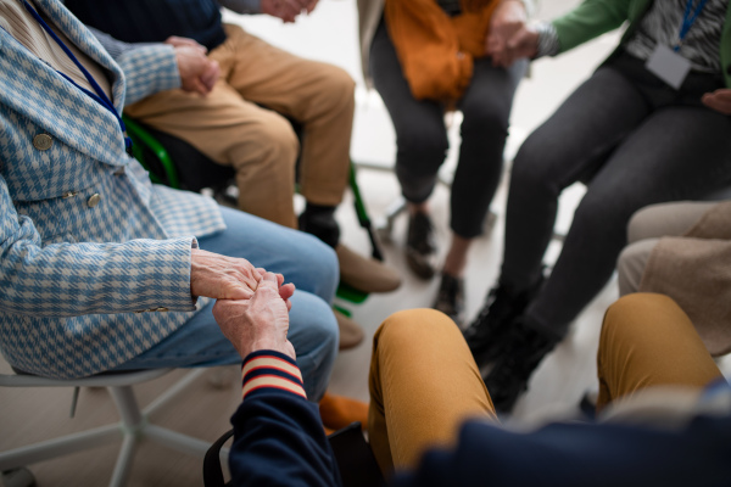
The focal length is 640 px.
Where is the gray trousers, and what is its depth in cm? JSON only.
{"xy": [434, 133], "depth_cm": 155.9}
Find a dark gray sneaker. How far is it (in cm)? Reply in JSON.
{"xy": [420, 246], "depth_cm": 186.3}
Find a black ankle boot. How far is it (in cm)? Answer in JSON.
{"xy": [518, 362], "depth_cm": 148.9}
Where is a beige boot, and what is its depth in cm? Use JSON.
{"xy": [366, 272], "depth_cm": 164.9}
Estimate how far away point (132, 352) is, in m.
1.055
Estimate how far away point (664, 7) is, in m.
1.412
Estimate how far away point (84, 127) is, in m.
1.001
